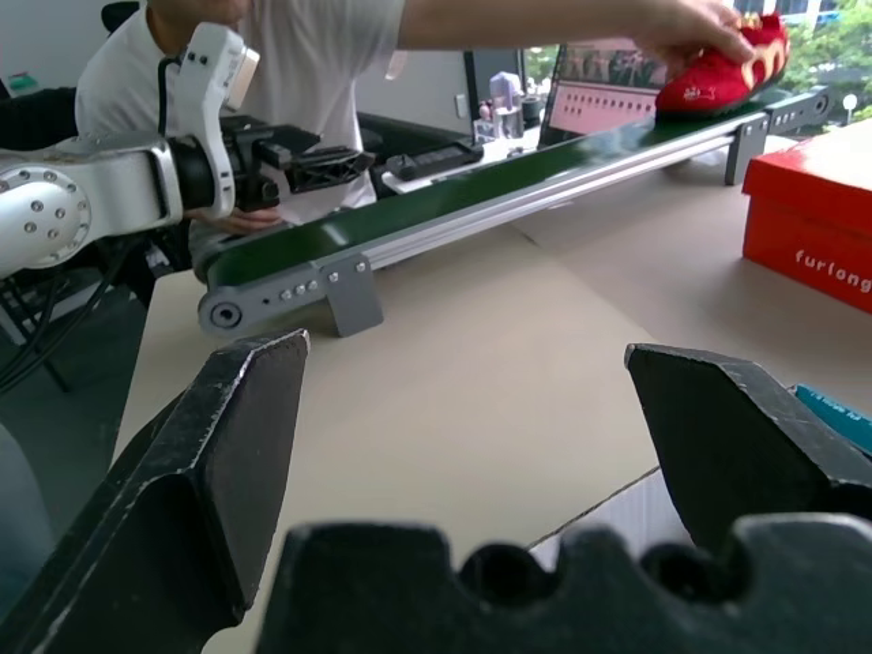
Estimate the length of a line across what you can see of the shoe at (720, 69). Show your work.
Real span ≈ 6.8 cm
Opposite edges: (705, 51), (747, 101)
Apparent span = √((747 − 705)² + (101 − 51)²) = 65 px
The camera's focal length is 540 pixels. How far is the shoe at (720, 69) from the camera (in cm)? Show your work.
Depth = focal length × real span / apparent span = 540 × 6.8 / 65 = 56.5 cm
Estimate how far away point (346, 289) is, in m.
0.432
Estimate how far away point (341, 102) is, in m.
0.808
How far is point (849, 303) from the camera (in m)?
0.369
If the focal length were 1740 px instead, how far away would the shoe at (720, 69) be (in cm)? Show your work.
Depth = focal length × real span / apparent span = 1740 × 6.8 / 65 = 182.0 cm
